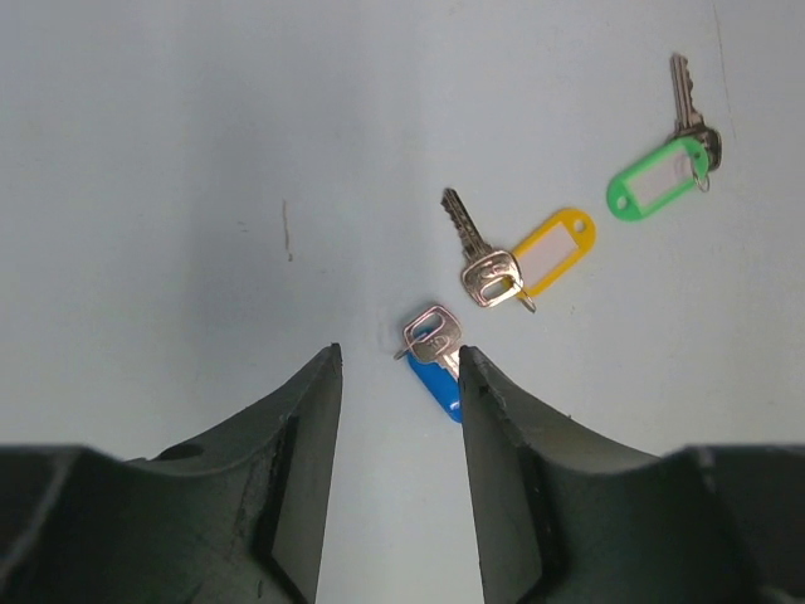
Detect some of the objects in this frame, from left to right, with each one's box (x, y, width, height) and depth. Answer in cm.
silver key: [395, 305, 67, 74]; 21.6 cm
blue key tag: [395, 305, 67, 118]; 21.6 cm
silver key: [441, 187, 95, 125]; 21.6 cm
yellow key tag: [513, 209, 83, 88]; 21.8 cm
green key tag: [608, 137, 101, 84]; 22.0 cm
silver key: [670, 53, 52, 118]; 21.9 cm

